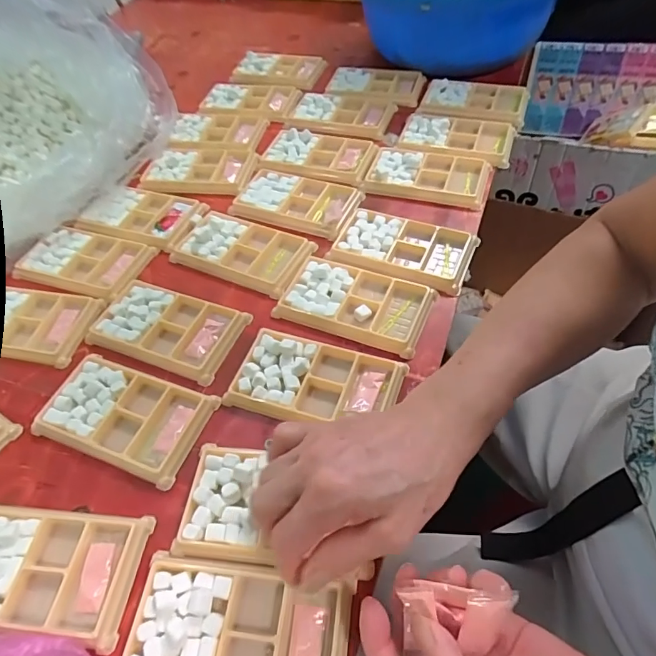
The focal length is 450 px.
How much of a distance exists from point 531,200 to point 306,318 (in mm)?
607

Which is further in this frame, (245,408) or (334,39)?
(334,39)

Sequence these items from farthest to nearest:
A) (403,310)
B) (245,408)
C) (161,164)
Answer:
(161,164), (403,310), (245,408)

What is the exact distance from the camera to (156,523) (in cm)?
32.4

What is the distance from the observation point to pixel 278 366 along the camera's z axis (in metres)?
0.384

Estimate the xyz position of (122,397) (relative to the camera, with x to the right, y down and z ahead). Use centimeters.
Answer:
(-17.3, 5.9, 38.6)

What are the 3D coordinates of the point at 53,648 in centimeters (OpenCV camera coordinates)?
(-16.3, 19.1, 26.9)

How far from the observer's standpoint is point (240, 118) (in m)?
0.638

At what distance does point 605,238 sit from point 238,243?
13.15 inches

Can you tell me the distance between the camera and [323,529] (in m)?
0.226

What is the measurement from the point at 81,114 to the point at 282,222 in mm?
328

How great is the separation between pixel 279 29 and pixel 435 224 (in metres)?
0.613

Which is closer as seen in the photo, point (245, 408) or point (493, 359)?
point (493, 359)

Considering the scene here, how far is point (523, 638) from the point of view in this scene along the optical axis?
0.234 meters

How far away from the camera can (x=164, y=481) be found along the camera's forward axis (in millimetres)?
340

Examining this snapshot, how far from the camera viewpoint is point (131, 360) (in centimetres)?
41.9

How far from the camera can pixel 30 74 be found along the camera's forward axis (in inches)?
23.76

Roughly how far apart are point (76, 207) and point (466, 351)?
45.7 cm

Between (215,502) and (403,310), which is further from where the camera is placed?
(403,310)

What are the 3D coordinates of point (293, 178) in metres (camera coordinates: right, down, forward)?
(-0.039, -0.174, 0.535)

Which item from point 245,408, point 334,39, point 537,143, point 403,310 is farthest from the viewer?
point 334,39

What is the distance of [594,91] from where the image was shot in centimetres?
93.5

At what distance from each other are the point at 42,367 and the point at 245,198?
26.7 centimetres
